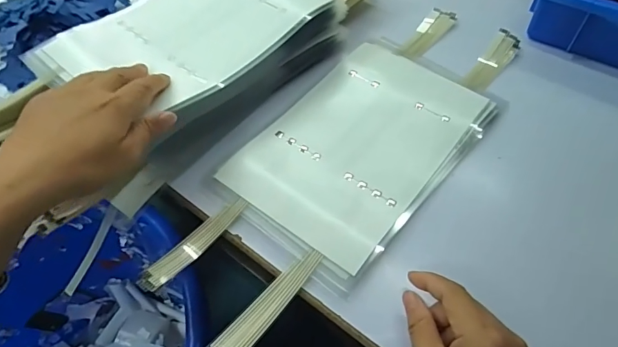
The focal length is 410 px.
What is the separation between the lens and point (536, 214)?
580 millimetres

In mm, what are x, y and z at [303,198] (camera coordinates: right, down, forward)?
(-5, 24, 397)

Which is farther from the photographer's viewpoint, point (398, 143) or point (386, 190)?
point (398, 143)

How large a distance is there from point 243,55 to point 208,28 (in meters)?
0.06

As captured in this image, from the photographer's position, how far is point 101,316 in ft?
3.11

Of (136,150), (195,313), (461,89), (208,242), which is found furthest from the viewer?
(195,313)

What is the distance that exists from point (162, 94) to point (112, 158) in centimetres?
10.2

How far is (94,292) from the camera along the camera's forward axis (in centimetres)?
91.6

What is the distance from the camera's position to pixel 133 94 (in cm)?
33.9

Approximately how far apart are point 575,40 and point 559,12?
3.9 cm

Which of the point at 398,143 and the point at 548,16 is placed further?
the point at 548,16

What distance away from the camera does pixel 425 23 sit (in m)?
0.54

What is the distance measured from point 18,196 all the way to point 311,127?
26.7 cm

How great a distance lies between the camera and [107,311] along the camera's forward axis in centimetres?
94.9

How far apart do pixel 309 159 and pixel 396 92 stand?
13.6cm

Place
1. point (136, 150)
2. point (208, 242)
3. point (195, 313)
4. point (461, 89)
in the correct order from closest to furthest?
point (136, 150), point (208, 242), point (461, 89), point (195, 313)

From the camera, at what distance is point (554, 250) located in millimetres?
537

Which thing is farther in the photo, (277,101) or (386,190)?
(277,101)

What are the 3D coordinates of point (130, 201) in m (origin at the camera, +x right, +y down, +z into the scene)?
(-0.177, 0.028, 0.418)

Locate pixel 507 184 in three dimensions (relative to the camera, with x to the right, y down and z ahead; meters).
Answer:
(0.312, 0.017, 0.635)

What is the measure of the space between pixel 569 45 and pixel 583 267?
0.27 metres

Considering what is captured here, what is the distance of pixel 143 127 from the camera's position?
344 mm

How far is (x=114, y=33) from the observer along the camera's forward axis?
1.486 ft
